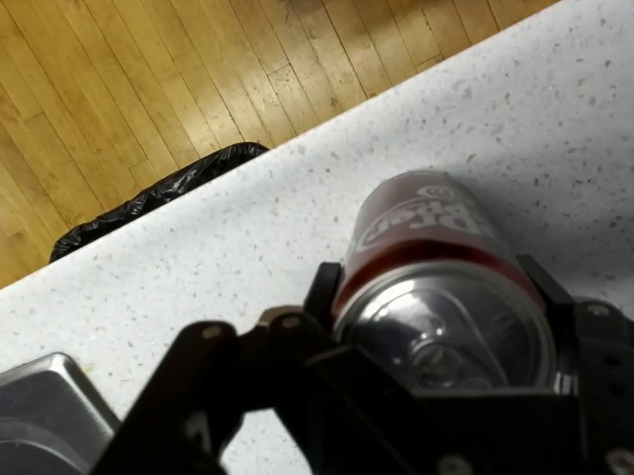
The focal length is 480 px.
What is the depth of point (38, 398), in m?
0.27
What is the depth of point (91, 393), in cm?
26.3
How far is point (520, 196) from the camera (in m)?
0.20
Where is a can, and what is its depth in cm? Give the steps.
Location: (440, 304)
Endpoints: (343, 280), (529, 280)
Size in the image = 529 - 343 = 186 px
Real size ~ 4.7 cm
Depth = focal length * real size / size in the image = 480 * 4.7 / 186 = 12.1 cm
